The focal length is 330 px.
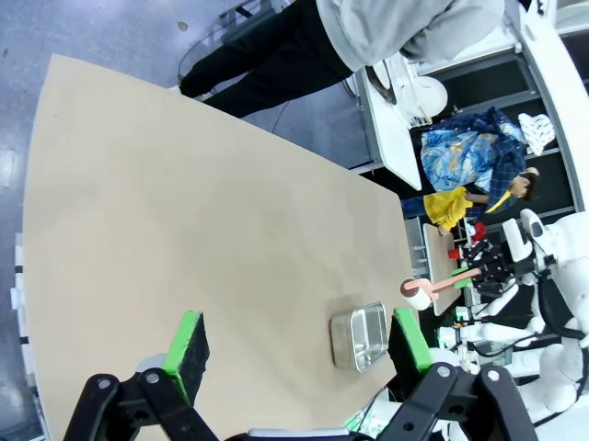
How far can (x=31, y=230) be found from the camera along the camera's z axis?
0.825ft

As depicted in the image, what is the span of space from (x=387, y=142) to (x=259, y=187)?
96.9 centimetres

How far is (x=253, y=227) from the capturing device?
521mm

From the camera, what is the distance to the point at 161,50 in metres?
1.46

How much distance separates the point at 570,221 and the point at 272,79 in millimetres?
953

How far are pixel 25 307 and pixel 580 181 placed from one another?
14.212ft

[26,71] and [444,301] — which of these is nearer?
[26,71]

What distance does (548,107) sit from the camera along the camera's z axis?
10.207 feet

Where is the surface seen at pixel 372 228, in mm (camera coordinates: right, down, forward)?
(222, 7, 932)

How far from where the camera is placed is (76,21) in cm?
106.1

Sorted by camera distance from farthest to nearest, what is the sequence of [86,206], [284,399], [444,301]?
1. [444,301]
2. [284,399]
3. [86,206]

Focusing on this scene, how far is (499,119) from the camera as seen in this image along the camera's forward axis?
5.473 feet

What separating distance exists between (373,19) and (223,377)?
37.50 inches

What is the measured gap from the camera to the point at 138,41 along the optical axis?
1.35m

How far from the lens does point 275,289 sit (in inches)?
21.08

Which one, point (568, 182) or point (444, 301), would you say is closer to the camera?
point (444, 301)

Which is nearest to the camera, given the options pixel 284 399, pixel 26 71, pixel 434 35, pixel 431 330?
pixel 284 399

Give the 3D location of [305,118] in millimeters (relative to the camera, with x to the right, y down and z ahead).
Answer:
(89, -846, 2555)

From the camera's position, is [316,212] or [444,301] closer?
[316,212]

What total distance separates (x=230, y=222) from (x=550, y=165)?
4129 mm

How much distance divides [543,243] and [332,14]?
32.53 inches

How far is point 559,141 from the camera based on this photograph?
3.02 meters

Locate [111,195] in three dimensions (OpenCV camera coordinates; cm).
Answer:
(-20.3, -3.4, 33.5)
